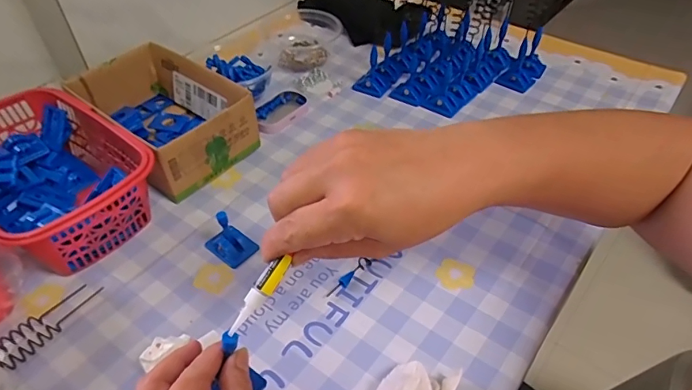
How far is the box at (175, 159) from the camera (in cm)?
52.2
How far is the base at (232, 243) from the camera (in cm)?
43.6
